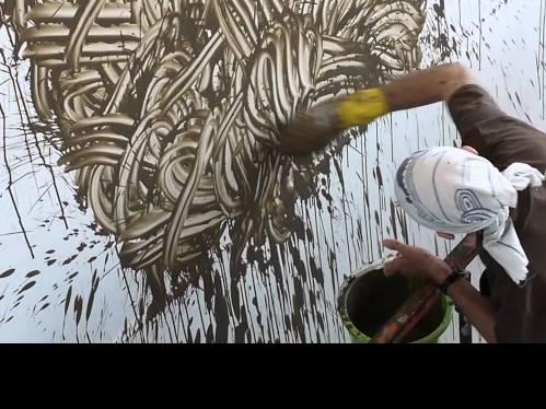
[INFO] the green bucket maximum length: 0.29 meters
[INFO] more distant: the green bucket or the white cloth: the green bucket
